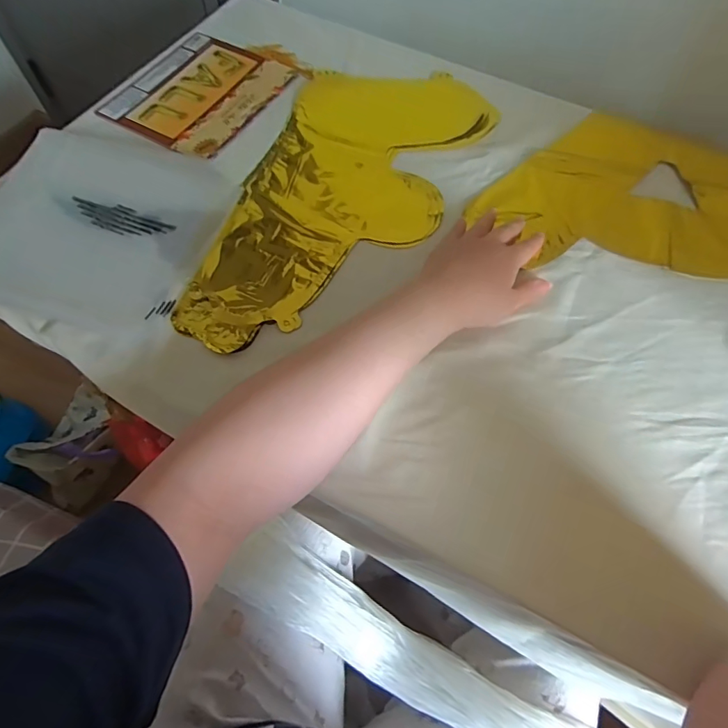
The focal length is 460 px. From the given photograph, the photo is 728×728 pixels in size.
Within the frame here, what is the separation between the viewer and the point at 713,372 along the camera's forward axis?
0.417 meters

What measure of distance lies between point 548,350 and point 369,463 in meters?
0.195

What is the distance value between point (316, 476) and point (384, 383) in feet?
0.286

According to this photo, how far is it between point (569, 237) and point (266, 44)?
47.8 cm

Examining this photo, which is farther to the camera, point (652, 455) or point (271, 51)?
point (271, 51)

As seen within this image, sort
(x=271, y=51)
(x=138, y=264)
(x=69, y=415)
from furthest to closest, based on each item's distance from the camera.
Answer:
1. (x=69, y=415)
2. (x=271, y=51)
3. (x=138, y=264)

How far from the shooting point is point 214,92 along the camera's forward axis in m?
0.582

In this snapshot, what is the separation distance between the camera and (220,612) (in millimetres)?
495

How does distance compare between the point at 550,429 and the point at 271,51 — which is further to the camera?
the point at 271,51

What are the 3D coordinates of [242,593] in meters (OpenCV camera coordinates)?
(-0.133, 0.250, 0.506)

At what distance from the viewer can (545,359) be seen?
41.8 centimetres

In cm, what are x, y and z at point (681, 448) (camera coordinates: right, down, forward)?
(26.3, 7.0, 38.5)

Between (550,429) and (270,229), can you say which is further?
(270,229)

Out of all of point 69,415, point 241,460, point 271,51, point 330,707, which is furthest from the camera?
point 69,415

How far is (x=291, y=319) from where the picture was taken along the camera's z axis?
43.0 cm

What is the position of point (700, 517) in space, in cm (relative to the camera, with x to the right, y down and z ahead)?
(26.3, 12.0, 36.2)

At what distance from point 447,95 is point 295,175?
232 millimetres

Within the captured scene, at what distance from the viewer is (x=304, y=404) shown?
12.97 inches

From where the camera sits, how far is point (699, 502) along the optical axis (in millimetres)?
367

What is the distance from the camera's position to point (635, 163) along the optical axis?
53.3 centimetres

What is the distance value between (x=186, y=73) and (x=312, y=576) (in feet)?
2.092

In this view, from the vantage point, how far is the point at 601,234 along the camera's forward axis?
48.6 centimetres

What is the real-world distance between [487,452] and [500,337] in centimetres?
10.4
